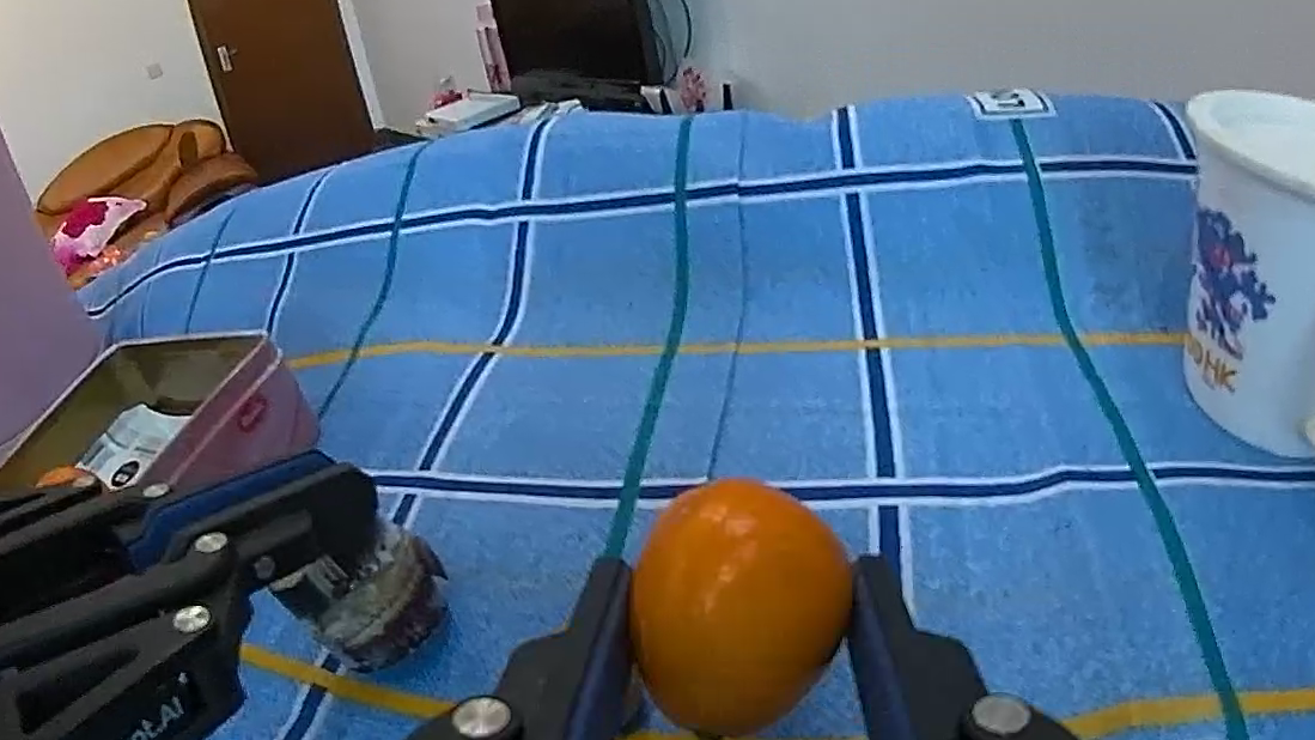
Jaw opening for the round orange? about 1.3 inches
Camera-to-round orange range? about 3.9 inches
